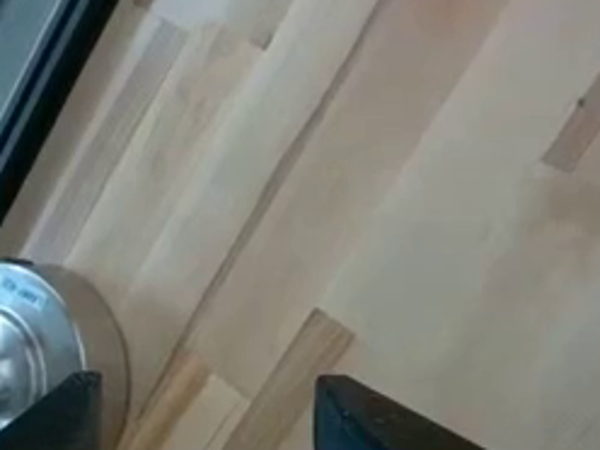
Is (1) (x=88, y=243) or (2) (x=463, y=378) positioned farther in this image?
(1) (x=88, y=243)

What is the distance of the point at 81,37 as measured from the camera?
1.352 feet

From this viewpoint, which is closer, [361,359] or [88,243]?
[361,359]

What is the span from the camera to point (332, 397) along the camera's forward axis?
0.103 meters

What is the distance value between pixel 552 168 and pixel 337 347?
10.8 cm

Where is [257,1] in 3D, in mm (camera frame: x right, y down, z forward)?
(-22, -106, 381)

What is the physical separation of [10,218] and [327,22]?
20.3 centimetres

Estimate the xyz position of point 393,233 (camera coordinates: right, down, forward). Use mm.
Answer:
(36, 4, 338)

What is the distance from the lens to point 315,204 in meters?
0.353

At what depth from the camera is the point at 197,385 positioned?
14.28 inches

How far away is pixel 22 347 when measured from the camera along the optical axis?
1.174 ft

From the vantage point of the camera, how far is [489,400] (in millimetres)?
313

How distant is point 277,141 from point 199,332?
3.76 inches

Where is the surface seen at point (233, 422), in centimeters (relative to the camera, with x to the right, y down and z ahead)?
(-3.1, 8.9, 35.3)

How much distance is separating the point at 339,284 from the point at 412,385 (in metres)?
0.051

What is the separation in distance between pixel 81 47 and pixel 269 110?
12.0 cm

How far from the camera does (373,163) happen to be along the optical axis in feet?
1.134

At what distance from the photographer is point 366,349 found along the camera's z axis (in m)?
0.335

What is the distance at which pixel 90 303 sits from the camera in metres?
0.380

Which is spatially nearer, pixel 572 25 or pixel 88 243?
pixel 572 25

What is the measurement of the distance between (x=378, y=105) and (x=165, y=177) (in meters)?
0.109
